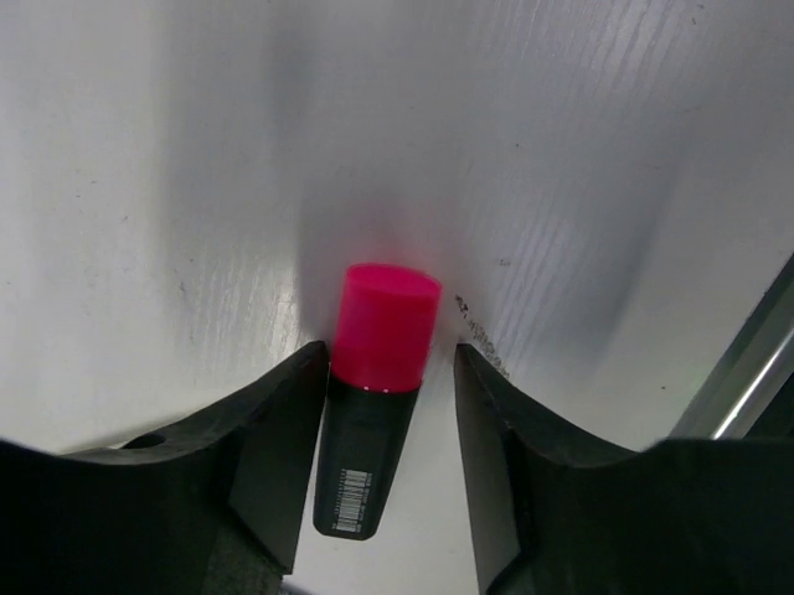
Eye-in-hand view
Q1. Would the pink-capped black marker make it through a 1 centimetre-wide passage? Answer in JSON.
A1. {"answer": false}

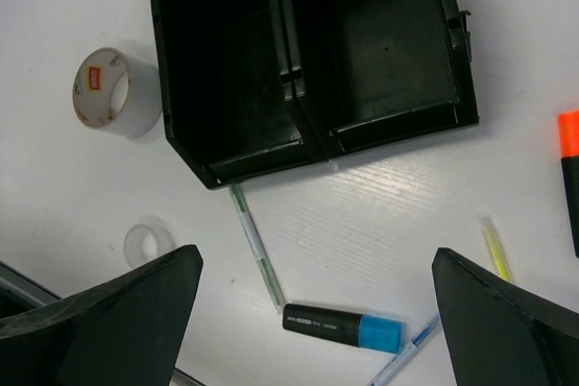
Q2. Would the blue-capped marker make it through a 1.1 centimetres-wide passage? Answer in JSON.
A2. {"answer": false}

